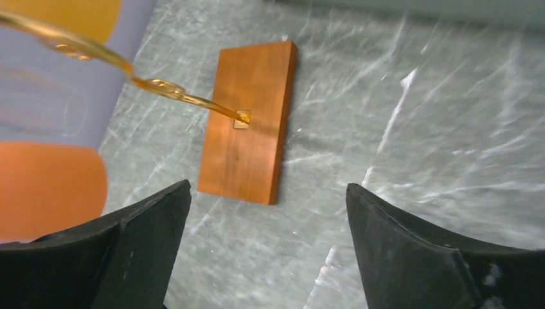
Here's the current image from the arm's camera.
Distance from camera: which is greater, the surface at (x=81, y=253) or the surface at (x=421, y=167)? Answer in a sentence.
The surface at (x=421, y=167) is the more distant one.

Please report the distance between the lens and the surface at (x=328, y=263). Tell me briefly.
Estimated at 12.4 inches.

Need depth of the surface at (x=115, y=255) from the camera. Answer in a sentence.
I'd say 3.3 inches.

